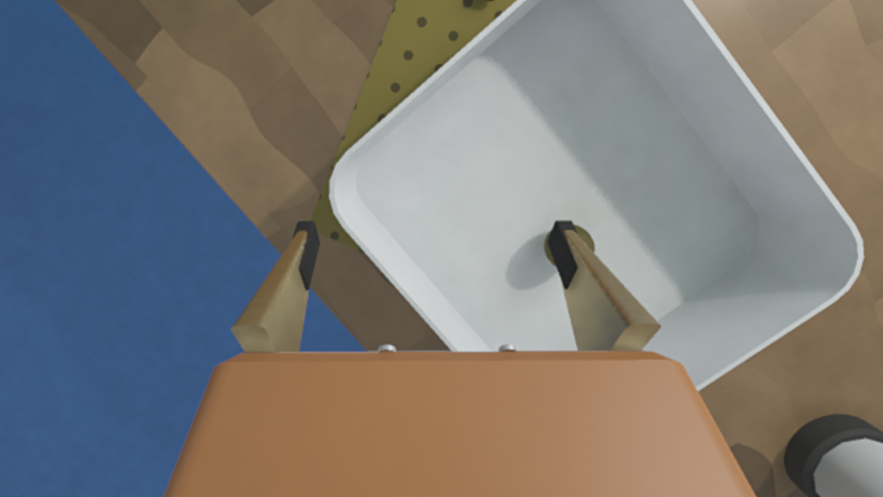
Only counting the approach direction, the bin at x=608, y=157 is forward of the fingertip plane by 15.0 centimetres.
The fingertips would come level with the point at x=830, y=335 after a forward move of 5.6 centimetres.
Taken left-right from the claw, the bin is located 16.1 centimetres to the right.
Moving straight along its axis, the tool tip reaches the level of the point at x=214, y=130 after 18.4 centimetres.
